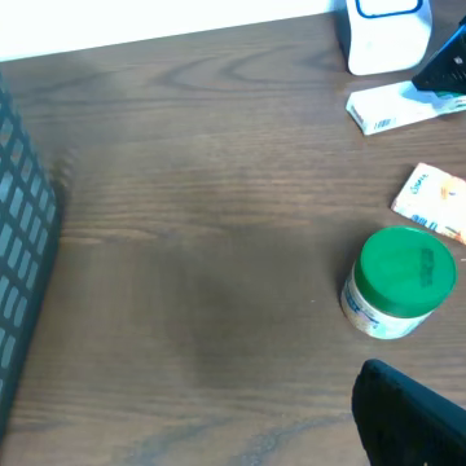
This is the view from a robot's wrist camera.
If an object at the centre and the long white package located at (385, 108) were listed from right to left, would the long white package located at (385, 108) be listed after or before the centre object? before
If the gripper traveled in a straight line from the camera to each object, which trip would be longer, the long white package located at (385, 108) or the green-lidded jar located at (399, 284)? the long white package
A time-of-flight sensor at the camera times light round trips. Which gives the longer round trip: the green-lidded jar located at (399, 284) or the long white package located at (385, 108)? the long white package
